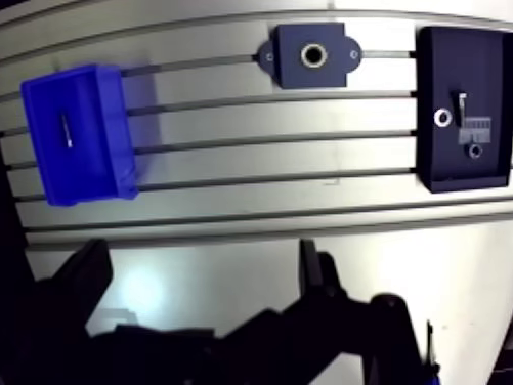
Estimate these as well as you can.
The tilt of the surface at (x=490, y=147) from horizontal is 1°.
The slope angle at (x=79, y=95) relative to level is 3°.
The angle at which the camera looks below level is 70°.
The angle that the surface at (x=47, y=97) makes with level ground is 88°.
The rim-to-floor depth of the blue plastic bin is 73 mm.
